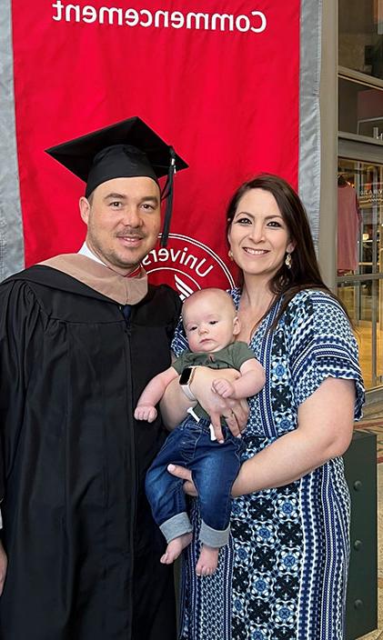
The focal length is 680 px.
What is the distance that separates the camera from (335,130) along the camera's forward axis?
2486mm

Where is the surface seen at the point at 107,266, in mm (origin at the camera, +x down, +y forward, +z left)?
(-144, 1839, 227)

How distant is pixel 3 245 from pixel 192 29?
96 centimetres

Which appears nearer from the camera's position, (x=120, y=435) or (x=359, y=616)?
(x=120, y=435)

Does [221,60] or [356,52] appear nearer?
[221,60]

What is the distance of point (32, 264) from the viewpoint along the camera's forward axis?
2191 mm

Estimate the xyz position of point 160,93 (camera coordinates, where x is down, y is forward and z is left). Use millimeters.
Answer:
(-759, 2270, 103)

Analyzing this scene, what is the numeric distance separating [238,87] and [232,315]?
0.95m

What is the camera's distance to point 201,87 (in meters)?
2.31

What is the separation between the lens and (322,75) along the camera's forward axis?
7.97 feet

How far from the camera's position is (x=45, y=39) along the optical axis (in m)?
2.12

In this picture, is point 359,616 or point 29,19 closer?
point 29,19

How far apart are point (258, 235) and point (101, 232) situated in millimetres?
416

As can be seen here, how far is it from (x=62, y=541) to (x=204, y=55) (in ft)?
5.30

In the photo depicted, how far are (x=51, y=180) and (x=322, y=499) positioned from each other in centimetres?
128

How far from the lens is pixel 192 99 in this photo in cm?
231

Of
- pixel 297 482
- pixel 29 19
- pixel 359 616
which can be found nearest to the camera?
pixel 297 482

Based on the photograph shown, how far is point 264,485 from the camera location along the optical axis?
163 centimetres

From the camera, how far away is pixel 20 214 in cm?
217

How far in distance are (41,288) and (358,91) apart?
5.27 metres

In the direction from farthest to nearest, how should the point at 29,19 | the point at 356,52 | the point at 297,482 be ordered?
the point at 356,52 → the point at 29,19 → the point at 297,482

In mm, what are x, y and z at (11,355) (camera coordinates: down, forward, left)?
(87, 1688, 448)

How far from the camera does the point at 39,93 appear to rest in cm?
214
